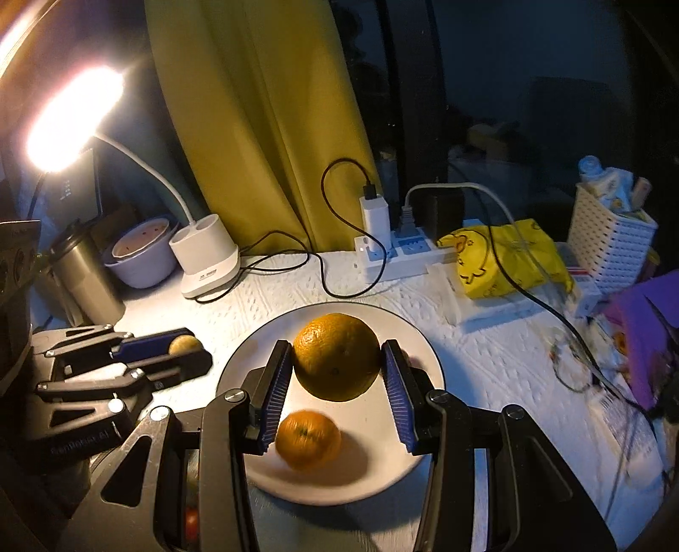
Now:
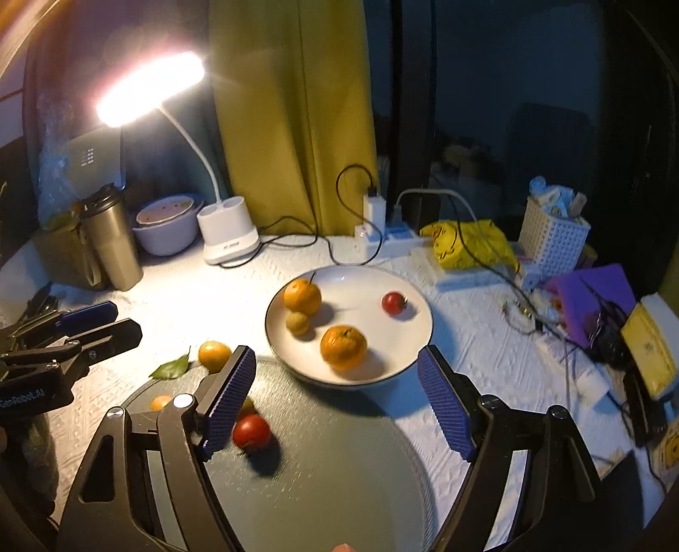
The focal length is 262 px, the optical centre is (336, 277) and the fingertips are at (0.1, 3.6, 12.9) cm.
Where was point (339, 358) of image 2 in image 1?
[296, 462]
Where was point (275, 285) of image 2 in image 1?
[249, 327]
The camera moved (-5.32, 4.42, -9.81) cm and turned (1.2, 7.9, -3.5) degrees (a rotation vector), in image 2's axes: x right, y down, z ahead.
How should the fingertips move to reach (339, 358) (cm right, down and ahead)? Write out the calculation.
Match in image 1: (296, 462)
Lens distortion: too large to triangulate
Depth by eye ≈ 22.5 cm
Right of the camera ≈ 0.3 cm
Down from the camera ≈ 7.2 cm
From the fingertips = (right, down, depth) - fingertips = (0.3, 7.2, 22.5) - (0.1, 3.6, 12.9) = (0.2, 3.6, 9.6) cm
Is that point where the fingertips would close? no
